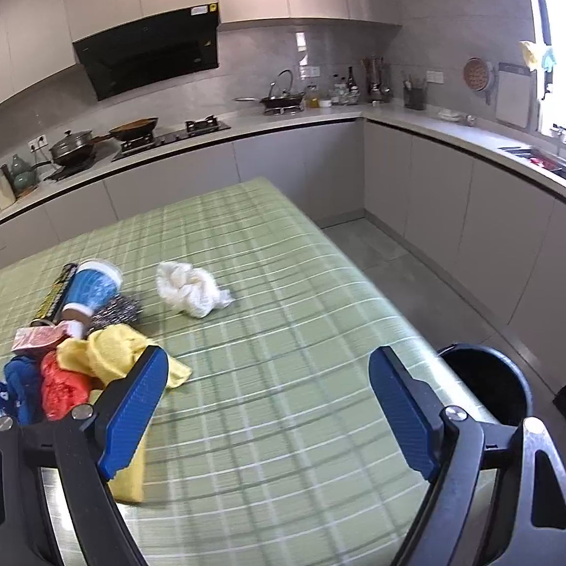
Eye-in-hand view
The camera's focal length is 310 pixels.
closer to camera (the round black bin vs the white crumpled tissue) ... white crumpled tissue
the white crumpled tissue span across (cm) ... 5.8
